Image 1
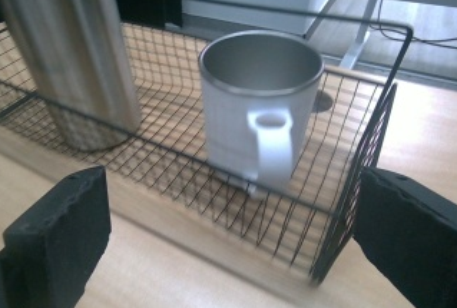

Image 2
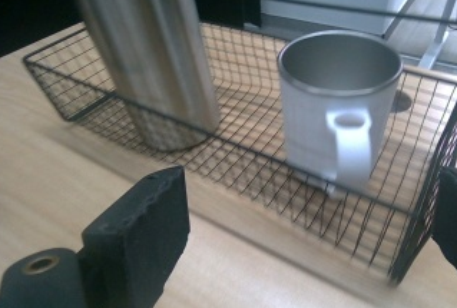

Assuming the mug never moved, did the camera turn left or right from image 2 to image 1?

right

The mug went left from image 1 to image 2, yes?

no

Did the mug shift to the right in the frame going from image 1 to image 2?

yes

